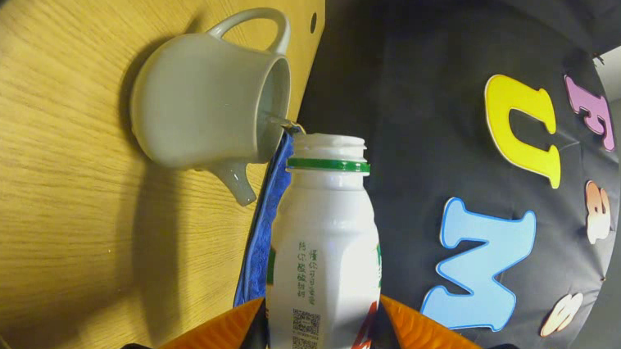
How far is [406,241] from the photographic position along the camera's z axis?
47.4 cm

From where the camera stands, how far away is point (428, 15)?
0.58 metres

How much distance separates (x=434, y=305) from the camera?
435 millimetres

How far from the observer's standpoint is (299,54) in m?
0.45

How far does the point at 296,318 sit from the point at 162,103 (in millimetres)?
117

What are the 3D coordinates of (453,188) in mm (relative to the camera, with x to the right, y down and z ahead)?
(298, 30, 486)

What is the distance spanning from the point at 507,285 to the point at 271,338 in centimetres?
60.6

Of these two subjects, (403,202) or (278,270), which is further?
(403,202)

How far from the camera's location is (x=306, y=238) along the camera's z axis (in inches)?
3.81

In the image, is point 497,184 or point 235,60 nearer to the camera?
point 235,60

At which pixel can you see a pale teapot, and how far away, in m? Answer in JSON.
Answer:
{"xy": [201, 105], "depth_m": 0.093}

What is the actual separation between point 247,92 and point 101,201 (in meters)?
0.09

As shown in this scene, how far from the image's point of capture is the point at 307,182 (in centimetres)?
10.5

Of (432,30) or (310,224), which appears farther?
(432,30)

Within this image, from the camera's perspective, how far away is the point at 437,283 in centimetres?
44.5

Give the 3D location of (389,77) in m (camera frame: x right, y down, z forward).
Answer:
(0.191, -0.273, 0.581)

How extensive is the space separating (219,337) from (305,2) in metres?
0.54

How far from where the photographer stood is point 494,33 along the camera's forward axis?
1.881 ft
